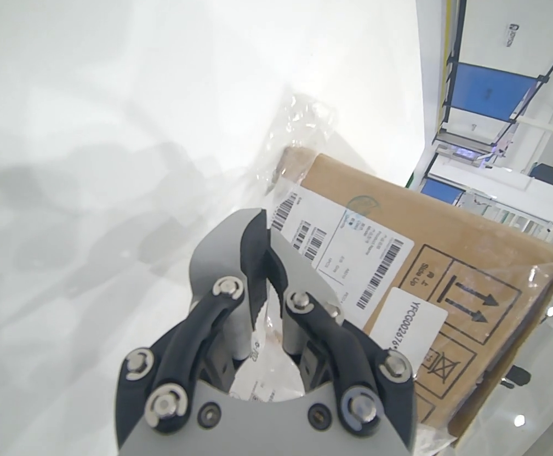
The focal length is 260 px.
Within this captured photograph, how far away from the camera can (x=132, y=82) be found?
0.09 m

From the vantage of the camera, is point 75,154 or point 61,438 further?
point 61,438

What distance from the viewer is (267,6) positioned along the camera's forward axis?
11.8 centimetres

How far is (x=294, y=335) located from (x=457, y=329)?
103mm

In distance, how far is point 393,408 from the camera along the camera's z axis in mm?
63

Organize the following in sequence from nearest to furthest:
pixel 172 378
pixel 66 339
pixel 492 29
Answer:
pixel 172 378 < pixel 66 339 < pixel 492 29

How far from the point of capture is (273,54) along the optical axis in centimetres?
13.5

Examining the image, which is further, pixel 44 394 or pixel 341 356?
pixel 44 394

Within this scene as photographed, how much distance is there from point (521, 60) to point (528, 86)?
50.3 cm

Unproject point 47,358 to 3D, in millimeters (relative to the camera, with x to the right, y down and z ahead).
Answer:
(-104, 59, 107)

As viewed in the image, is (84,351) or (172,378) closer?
(172,378)

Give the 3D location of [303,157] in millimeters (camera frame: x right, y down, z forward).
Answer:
(18, -48, 178)

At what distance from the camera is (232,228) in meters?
0.11

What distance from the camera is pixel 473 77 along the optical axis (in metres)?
3.35

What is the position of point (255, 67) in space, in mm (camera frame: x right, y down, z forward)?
(-11, -81, 130)

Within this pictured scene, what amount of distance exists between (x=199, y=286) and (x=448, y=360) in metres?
0.14

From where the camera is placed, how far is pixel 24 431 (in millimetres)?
113

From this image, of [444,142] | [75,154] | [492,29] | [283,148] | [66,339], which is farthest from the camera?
[444,142]

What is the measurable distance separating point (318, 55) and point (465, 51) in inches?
160.55

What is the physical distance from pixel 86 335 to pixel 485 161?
6.85 m

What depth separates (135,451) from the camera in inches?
1.97

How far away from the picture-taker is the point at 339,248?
0.17 metres

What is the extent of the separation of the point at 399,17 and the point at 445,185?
6848mm
